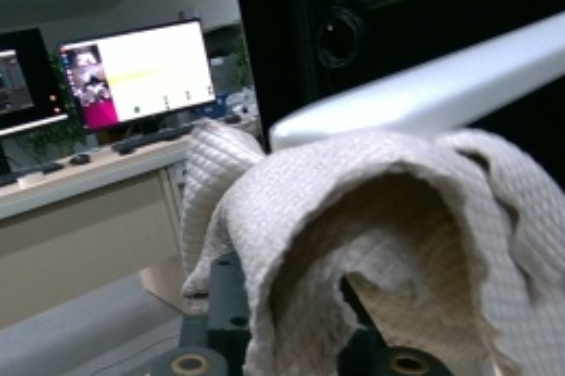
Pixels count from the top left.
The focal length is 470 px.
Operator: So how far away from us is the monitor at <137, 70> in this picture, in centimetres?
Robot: Somewhere near 197 centimetres.
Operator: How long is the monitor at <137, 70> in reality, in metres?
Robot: Maybe 0.60 metres.
